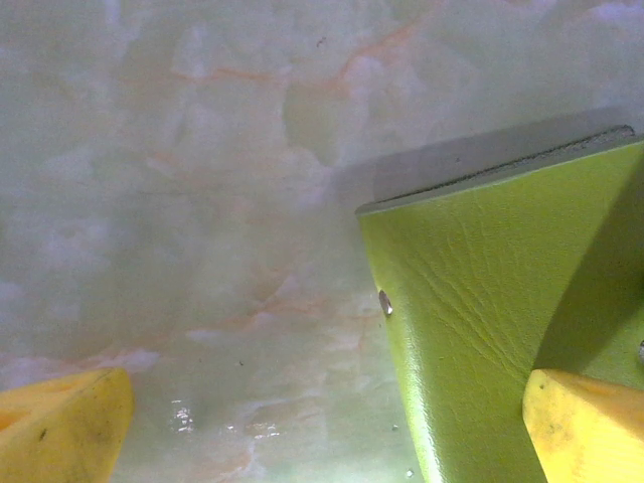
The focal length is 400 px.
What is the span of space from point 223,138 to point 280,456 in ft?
0.27

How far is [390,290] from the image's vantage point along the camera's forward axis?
0.286 ft

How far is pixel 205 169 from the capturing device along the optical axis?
0.307 ft

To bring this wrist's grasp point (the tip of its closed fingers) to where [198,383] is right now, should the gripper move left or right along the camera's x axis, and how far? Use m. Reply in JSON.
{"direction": "left", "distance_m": 0.032}

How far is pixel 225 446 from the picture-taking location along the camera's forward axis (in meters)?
0.10

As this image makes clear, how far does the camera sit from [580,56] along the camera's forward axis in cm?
10.0

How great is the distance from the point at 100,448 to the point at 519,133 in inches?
4.79

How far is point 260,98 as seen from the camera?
94 millimetres

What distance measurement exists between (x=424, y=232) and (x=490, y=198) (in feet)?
0.05

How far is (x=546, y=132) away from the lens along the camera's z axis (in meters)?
0.10

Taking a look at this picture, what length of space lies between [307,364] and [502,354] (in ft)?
0.15

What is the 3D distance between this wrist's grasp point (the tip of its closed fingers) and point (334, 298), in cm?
1.6

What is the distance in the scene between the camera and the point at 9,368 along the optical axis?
0.09 meters

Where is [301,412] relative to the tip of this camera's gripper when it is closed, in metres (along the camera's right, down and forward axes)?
(-0.006, 0.014, 0.006)

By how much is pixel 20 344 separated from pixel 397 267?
9.0 cm

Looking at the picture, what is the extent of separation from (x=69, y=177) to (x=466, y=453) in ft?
0.37

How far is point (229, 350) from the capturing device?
98 millimetres

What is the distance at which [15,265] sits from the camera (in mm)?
91

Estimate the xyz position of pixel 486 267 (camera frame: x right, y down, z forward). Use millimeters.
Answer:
(36, 6, 86)

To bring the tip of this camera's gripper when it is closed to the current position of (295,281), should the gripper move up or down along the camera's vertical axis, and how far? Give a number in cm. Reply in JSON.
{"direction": "up", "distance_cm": 2.0}

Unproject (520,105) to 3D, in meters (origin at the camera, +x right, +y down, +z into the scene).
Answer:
(0.050, -0.035, 0.100)

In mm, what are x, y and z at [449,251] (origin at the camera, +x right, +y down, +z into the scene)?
(27, 2, 85)
